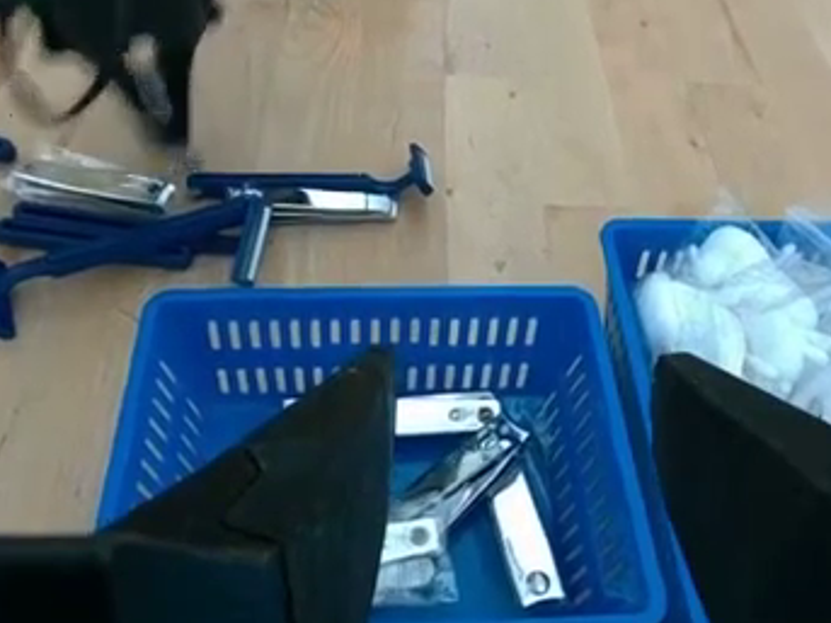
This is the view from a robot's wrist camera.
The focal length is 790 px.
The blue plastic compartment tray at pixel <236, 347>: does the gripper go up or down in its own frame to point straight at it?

Down

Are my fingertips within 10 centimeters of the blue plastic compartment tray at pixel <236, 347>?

No

